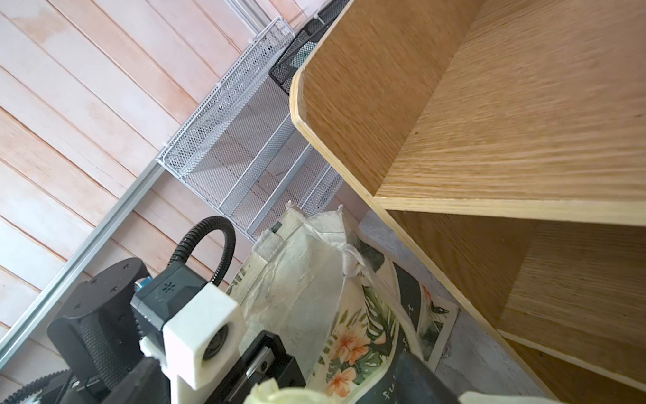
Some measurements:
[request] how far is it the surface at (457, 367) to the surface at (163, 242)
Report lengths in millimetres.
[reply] 543
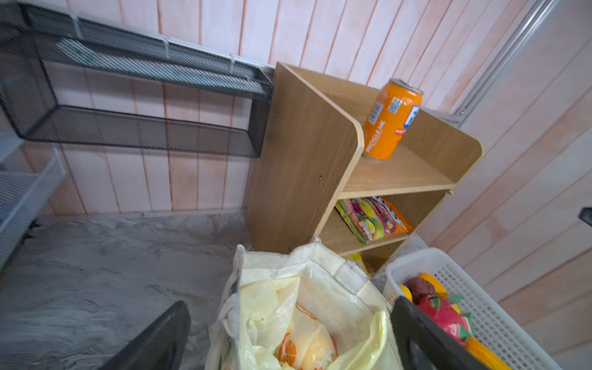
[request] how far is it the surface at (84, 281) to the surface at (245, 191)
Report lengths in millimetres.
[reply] 393
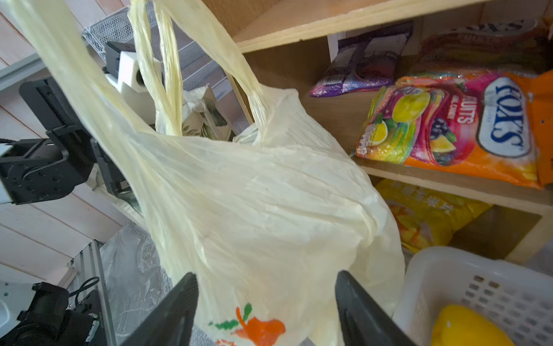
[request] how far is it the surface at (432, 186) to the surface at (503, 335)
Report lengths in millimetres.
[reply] 144
